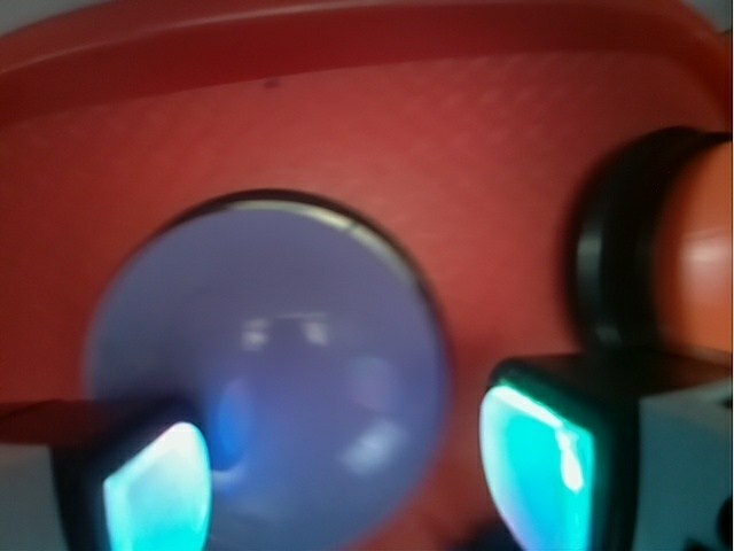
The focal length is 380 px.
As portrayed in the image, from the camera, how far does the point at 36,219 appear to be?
0.095 m

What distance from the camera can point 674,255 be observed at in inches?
3.24

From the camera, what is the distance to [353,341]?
0.074 meters

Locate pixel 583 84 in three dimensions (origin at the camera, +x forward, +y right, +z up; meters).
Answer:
(0.113, 0.074, 0.062)

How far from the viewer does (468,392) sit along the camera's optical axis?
0.110 m

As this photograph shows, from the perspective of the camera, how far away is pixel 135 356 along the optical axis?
0.070 m

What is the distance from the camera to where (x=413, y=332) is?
0.075m

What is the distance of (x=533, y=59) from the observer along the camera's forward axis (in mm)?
111

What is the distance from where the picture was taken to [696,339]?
80 mm

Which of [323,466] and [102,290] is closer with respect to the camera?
[323,466]

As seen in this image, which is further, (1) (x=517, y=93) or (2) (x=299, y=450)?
(1) (x=517, y=93)

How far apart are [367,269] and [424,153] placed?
0.168 feet

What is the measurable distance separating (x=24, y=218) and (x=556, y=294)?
15.3cm

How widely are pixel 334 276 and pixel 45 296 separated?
81mm

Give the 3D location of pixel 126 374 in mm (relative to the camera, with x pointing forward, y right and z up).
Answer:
(70, -42, -18)

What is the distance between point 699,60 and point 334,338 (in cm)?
15.3

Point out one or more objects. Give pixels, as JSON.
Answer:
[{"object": "purple button", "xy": [275, 379]}]
